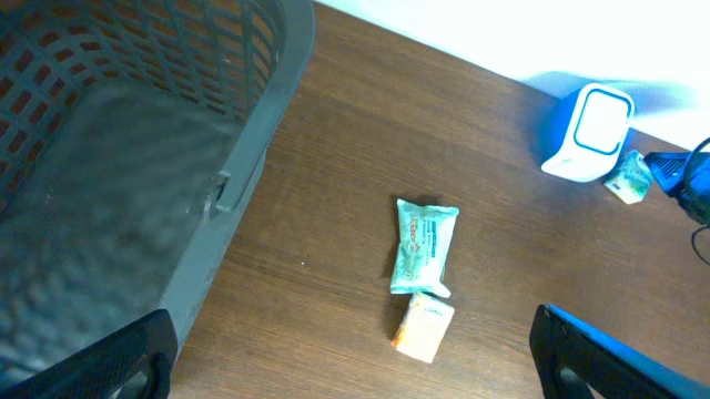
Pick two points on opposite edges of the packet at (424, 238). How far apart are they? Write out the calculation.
True size ≈ 11.4 cm
Endpoints: (420, 291), (428, 207)
Apparent size = √((428 - 420)² + (291 - 207)²) = 84 px
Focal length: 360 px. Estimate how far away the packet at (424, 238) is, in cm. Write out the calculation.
Depth = focal length × true size / apparent size = 360 × 11.4 / 84 = 48.9 cm
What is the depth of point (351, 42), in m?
0.56
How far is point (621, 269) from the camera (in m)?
0.56
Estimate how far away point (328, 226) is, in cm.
49.1
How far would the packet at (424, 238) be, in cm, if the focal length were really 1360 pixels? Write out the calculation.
Depth = focal length × true size / apparent size = 1360 × 11.4 / 84 = 184.6 cm
